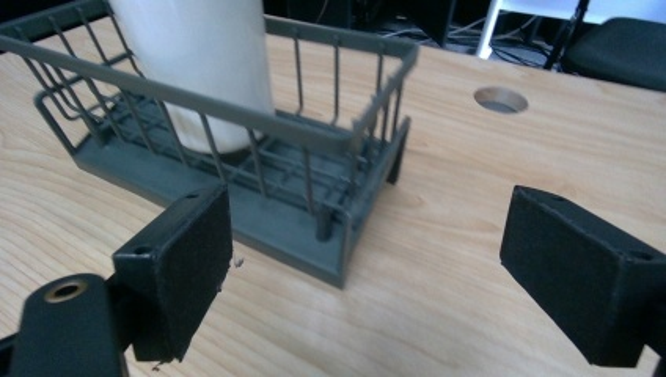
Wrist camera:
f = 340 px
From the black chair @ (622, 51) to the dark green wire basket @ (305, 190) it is nine hundred fifteen millimetres.
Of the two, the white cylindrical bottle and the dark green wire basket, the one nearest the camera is the white cylindrical bottle.
